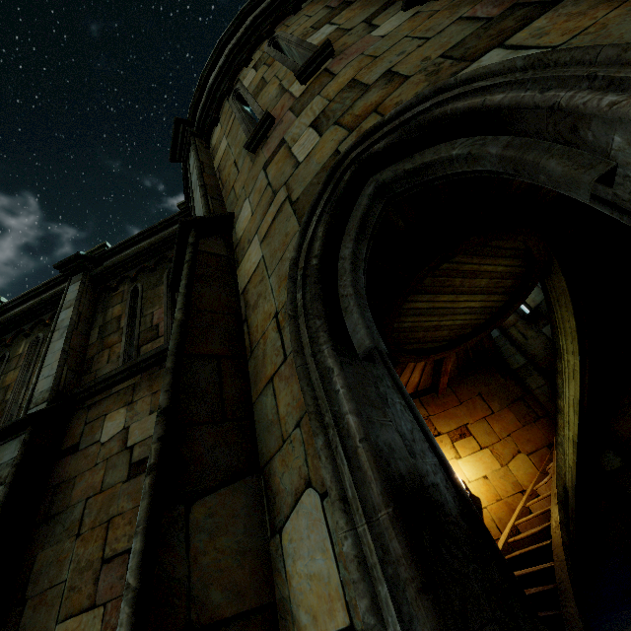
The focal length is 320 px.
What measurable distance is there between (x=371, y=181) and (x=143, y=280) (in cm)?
692

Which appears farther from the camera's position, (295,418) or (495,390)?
(495,390)

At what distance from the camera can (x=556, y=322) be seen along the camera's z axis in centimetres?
649

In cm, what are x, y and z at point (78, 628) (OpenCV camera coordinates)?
(-246, 325, 328)

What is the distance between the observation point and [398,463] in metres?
1.41

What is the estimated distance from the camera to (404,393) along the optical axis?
1.88m

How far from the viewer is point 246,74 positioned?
558 centimetres

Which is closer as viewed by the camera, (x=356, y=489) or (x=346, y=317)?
(x=356, y=489)

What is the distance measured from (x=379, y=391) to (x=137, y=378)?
5251mm

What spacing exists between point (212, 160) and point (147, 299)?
10.9 ft

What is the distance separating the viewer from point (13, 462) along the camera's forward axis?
4.47 metres

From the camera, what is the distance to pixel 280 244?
2729mm

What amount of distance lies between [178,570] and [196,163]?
19.0ft

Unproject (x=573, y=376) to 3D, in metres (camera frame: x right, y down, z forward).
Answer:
(5.19, 1.22, 6.36)

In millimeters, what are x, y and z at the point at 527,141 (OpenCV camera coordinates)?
(1143, -936, 1697)

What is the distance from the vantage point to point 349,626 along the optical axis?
1205mm

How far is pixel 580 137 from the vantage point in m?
1.47

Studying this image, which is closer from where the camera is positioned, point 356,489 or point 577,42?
point 356,489

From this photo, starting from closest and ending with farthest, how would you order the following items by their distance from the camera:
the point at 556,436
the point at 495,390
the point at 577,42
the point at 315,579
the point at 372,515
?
the point at 372,515
the point at 315,579
the point at 577,42
the point at 556,436
the point at 495,390

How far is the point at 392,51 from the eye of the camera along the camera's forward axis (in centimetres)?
284

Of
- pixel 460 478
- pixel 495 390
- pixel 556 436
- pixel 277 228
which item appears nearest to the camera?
pixel 277 228

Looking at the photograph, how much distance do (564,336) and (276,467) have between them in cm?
701

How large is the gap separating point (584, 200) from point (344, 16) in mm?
4346
